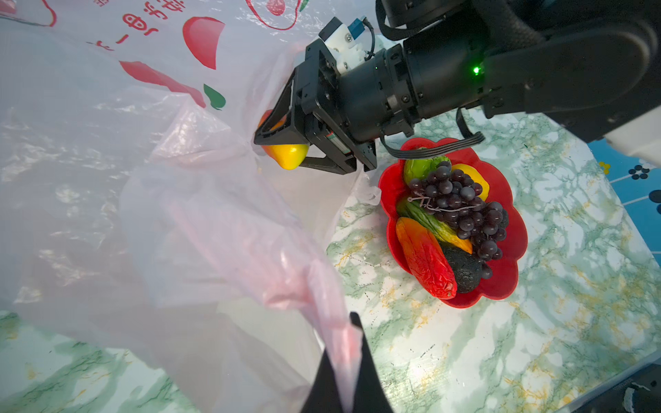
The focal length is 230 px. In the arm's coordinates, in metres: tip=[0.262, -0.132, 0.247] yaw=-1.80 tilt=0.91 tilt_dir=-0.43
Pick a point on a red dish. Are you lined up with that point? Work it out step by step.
Red dish: pixel (501, 286)
Spot straight below the gripper: (297, 309)
Error right in the image ≈ 0.283 m
Error up in the image ≈ 0.024 m
Image right, in the arm's axes = (cos(yaw), sin(yaw)) = (cos(-1.80), sin(-1.80)) = (-0.227, -0.974)
Image up, in the arm's axes = (-sin(yaw), cos(yaw)) = (0.974, -0.227)
Move = error right · image right + error up · image up = 0.283 · (-0.227, -0.974) + 0.024 · (0.974, -0.227) = (-0.041, -0.281) m
Goal = tip + move = (0.262, -0.132) + (-0.041, -0.281) = (0.221, -0.413) m
Distance to move = √((-0.041)² + (-0.281)²) = 0.284 m
Lined up (within 0.02 m)? 0.284 ≥ 0.02, so no
